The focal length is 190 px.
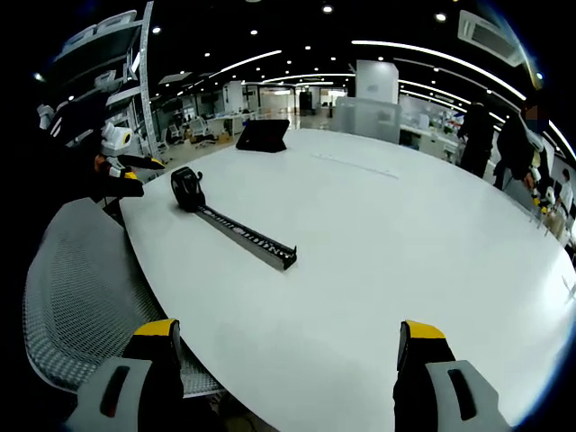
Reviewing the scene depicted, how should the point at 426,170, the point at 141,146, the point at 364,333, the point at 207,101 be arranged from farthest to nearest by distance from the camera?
the point at 207,101
the point at 141,146
the point at 426,170
the point at 364,333

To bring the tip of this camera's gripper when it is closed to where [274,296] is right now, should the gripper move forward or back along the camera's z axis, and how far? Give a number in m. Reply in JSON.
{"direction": "forward", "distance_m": 0.077}

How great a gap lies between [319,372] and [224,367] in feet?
0.287

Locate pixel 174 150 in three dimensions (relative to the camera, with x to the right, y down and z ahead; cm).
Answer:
(-271.6, -182.6, 357.9)

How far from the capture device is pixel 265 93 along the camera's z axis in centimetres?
468.5

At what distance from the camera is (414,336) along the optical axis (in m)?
0.076

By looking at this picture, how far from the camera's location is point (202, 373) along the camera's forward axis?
12.5 cm

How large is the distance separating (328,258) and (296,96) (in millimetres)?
6319

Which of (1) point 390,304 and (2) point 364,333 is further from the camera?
(1) point 390,304

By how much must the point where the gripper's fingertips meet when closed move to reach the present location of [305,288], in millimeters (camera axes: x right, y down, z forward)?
(13, 6, 85)

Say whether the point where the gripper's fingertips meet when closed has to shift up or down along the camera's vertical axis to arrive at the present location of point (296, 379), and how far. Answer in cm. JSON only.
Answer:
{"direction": "down", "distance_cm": 7.1}

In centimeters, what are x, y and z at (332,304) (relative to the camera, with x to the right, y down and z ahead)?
(4.6, 8.2, 19.2)

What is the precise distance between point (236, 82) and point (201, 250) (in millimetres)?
6236

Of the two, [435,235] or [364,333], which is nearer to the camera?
[364,333]

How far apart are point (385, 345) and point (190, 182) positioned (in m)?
0.409

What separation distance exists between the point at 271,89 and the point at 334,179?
601.5 centimetres

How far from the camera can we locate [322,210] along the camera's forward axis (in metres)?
0.332

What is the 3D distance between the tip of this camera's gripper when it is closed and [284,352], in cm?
6.1

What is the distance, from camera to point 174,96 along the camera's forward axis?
151.37 inches

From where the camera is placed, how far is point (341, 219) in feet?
1.019

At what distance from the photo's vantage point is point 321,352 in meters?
0.151

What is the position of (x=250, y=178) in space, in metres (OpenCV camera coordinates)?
(-0.098, -0.124, 0.451)

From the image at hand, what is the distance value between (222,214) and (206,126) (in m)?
4.612

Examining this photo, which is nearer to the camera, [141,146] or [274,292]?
[274,292]

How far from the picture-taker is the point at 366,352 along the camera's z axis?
0.145m

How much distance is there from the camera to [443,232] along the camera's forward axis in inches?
10.79

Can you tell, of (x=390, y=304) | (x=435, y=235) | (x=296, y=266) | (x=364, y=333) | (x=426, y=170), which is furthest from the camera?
(x=426, y=170)
